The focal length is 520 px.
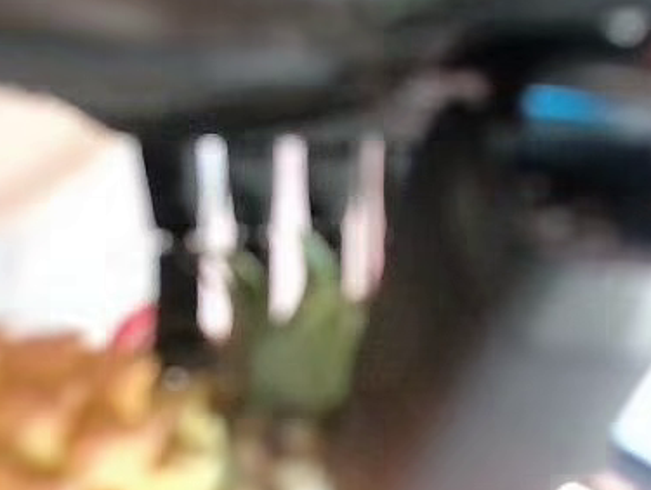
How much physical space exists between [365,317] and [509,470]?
0.083ft

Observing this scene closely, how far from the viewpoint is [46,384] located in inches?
3.11

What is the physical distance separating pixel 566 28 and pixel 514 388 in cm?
3.3

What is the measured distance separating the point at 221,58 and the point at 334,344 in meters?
0.062

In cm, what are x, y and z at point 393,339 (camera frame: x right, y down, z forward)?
(0.8, 1.1, 6.2)

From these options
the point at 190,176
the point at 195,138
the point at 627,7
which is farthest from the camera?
the point at 190,176

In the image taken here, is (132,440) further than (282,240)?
No

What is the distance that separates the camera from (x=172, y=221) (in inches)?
4.82

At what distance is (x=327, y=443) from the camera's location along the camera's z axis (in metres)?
0.088

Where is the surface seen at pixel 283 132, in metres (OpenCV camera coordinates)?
(-0.005, -0.014, 0.067)

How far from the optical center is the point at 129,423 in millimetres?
81

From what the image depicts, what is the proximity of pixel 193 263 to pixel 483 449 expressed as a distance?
0.083 metres

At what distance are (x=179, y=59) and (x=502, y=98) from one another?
0.103ft

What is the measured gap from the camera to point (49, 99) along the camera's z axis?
6.2cm

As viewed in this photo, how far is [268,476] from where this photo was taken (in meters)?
0.090

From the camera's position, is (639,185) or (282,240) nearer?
(639,185)

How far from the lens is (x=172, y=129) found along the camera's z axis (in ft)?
0.215

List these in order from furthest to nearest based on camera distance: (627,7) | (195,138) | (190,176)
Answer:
(190,176) → (195,138) → (627,7)

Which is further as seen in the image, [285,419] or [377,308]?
[285,419]

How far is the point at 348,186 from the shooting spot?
13.3 cm

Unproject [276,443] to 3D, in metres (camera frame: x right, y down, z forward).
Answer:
(-0.009, 0.036, 0.092)

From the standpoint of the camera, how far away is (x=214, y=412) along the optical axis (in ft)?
0.310

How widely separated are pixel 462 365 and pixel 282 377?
53 mm
